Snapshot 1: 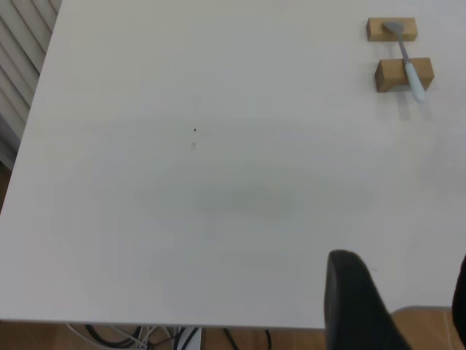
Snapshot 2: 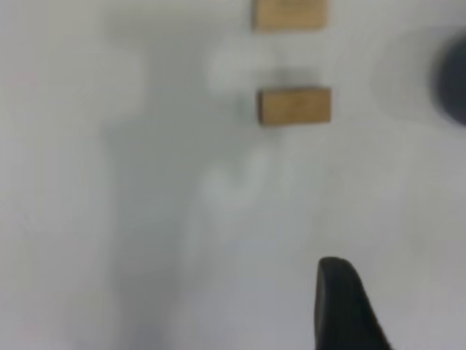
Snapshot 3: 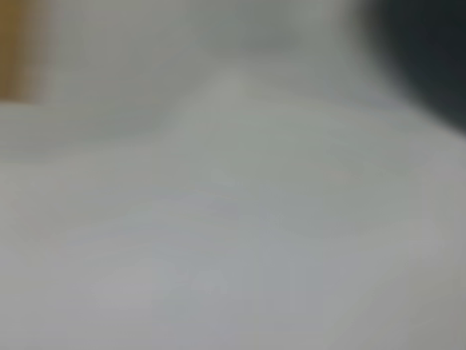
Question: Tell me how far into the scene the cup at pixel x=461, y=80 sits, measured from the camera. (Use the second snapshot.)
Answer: About 0.470 m

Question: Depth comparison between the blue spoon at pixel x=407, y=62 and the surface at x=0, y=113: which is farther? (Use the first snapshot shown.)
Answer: The surface at x=0, y=113

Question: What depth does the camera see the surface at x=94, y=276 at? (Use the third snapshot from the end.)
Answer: About 0.481 m

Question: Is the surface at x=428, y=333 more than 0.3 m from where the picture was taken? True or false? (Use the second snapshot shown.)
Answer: True

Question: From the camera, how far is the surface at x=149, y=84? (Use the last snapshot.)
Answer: About 0.248 m

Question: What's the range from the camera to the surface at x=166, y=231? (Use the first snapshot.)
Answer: About 0.501 m

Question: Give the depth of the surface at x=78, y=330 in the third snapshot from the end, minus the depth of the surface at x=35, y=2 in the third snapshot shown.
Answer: 1.006 m

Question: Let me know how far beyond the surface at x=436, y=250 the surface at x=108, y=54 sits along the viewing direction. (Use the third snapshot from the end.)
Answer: About 0.143 m

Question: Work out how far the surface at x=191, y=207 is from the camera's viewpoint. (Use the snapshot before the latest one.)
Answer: About 0.476 m

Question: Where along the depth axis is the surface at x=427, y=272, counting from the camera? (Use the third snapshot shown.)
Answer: About 0.319 m

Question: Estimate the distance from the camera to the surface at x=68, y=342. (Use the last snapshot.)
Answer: About 0.271 m

